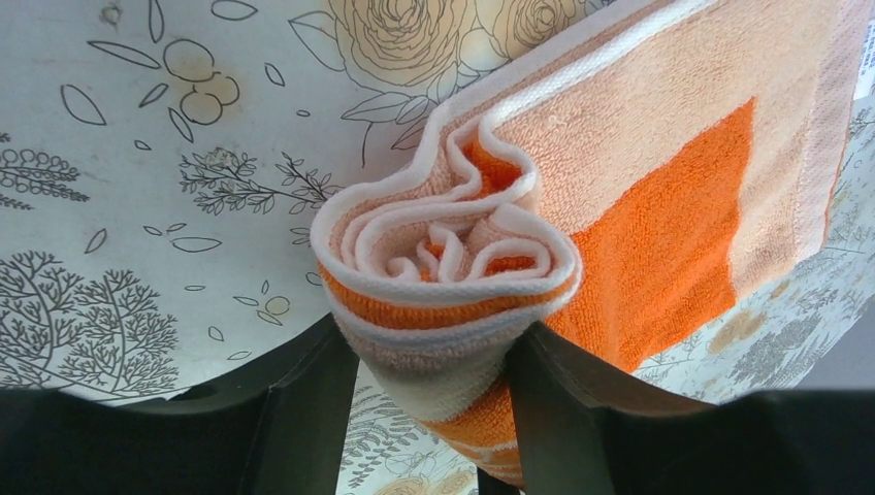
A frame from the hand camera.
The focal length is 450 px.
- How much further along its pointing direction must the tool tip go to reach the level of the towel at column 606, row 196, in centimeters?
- ~3.2 cm
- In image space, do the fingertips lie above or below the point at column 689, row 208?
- below
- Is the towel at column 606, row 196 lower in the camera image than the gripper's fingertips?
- no
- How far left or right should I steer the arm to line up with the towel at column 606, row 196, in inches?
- right by 2.4 in
